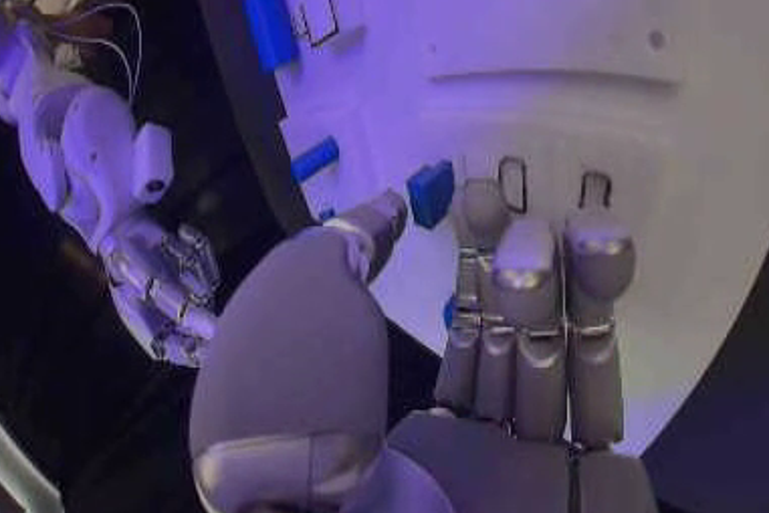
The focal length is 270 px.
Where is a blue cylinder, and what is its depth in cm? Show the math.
Pixel: (323, 154)
Edges: (294, 173), (336, 145)
Apparent span = sqrt((336 - 294)^2 + (173 - 145)^2) = 50 px
Real span: about 3.7 cm
Distance = focal length * real span / apparent span = 270 * 3.7 / 50 = 20.0 cm
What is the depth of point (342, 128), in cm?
19.1
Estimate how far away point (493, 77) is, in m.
0.107
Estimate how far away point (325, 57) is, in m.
0.177
